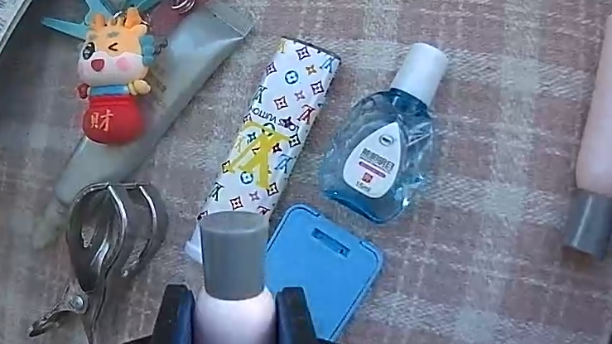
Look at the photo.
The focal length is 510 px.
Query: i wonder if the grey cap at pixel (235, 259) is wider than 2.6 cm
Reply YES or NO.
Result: NO.
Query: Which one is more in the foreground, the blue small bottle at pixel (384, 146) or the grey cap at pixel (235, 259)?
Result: The grey cap.
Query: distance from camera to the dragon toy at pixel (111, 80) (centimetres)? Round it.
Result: 16 cm.
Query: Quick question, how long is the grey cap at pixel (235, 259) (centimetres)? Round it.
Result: 2 cm.
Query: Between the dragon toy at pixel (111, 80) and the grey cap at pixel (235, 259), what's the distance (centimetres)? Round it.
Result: 9 cm.
